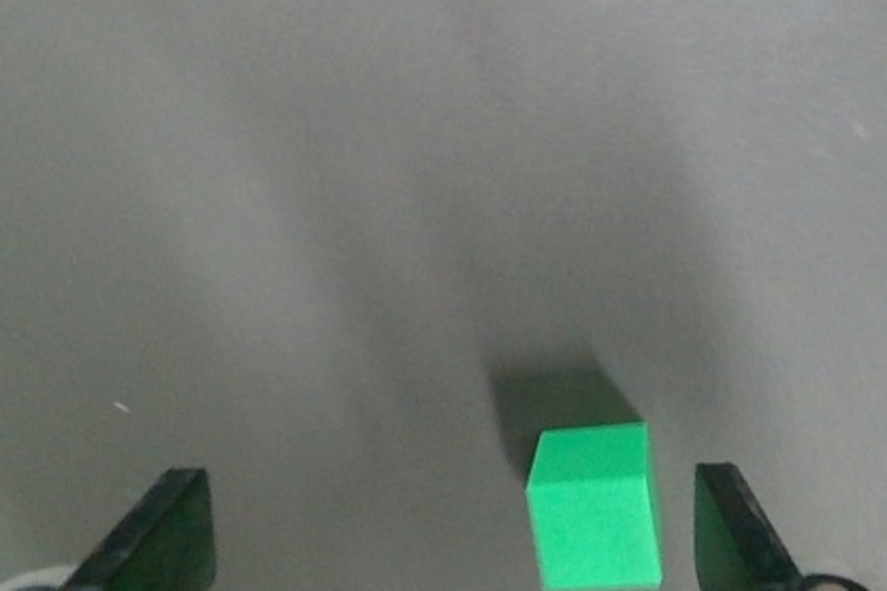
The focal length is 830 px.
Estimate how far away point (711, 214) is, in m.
0.244
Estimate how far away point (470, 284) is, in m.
0.261
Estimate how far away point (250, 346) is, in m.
0.277
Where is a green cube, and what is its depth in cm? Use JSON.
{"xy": [593, 496], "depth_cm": 23.2}
